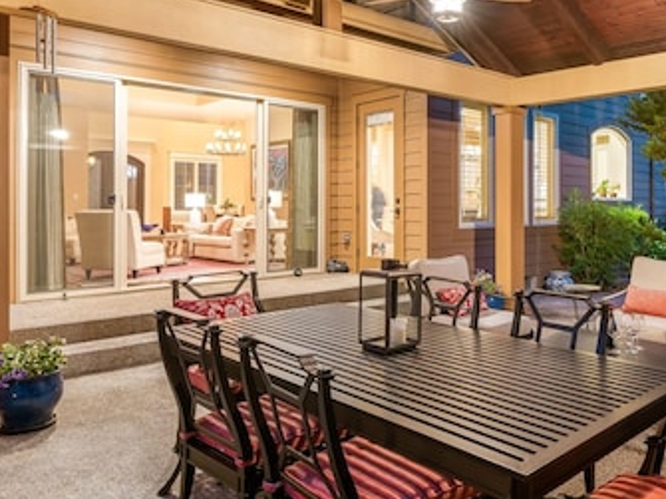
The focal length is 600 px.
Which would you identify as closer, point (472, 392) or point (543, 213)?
point (472, 392)

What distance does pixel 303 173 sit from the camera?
8335 millimetres

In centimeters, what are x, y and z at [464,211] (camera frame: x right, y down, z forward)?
(181, -52, 809)

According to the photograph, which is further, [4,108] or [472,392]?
[4,108]

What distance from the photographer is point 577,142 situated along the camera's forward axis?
957 centimetres

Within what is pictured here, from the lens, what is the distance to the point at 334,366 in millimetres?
2518

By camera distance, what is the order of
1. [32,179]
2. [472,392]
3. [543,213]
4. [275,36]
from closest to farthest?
[472,392], [275,36], [32,179], [543,213]

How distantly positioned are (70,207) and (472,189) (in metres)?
4.78

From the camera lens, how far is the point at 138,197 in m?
13.0

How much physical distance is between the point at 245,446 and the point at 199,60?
5.77m

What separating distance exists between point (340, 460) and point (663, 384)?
122cm

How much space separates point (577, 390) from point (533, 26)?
486 cm

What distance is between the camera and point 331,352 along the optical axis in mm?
2747

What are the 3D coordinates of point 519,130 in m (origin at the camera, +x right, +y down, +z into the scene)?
(2.22, -1.41, 6.80)

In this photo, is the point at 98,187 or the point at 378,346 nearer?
the point at 378,346

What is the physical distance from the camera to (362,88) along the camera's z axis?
8.07 metres

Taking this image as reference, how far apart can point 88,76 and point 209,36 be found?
2437 mm

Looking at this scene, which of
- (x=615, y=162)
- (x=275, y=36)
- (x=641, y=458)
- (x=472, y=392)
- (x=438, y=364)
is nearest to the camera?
(x=472, y=392)

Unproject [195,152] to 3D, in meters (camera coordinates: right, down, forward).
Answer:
(-2.79, -2.10, 13.37)

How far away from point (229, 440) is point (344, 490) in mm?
877

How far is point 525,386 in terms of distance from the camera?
2179mm

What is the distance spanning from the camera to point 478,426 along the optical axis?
1819 millimetres

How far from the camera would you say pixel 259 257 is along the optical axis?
25.8 feet
